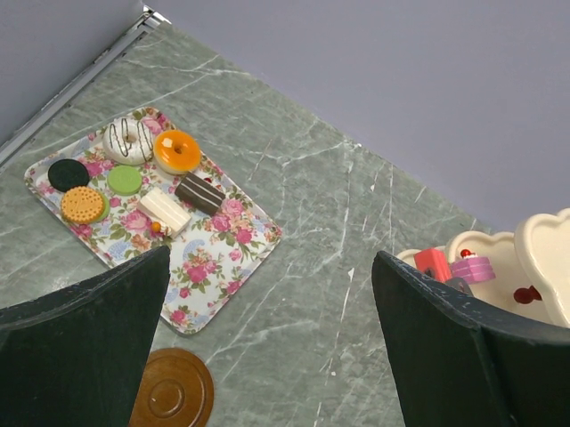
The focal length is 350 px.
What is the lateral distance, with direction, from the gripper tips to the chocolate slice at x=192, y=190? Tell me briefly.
12.7 cm to the left, approximately.

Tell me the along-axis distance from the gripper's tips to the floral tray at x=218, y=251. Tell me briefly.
That'd be 19.8 cm.

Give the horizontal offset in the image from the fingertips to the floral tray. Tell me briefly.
9.0 cm to the left, roughly.

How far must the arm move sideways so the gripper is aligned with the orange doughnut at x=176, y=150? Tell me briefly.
15.6 cm to the left, approximately.

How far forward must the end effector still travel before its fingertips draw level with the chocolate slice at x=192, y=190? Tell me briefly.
26.0 cm forward.

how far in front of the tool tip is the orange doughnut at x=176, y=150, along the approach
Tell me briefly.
That'd be 31.8 cm.

